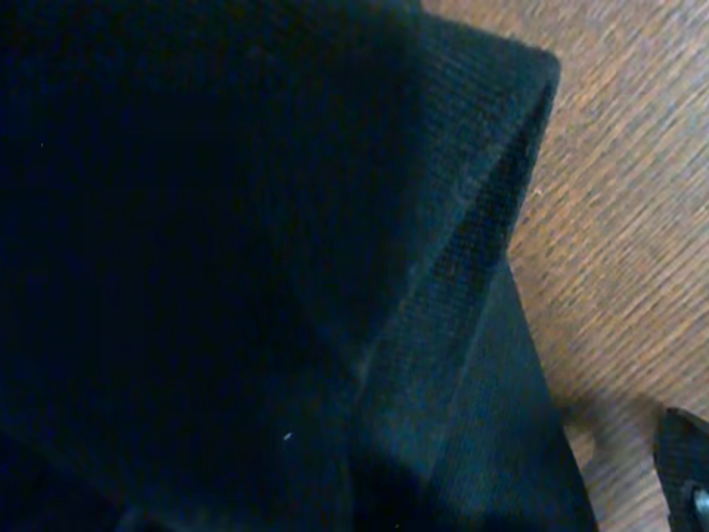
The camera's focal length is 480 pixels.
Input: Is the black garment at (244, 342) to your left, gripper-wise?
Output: Yes
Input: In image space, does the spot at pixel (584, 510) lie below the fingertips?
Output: Yes
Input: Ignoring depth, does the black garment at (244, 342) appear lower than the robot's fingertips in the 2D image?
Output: No
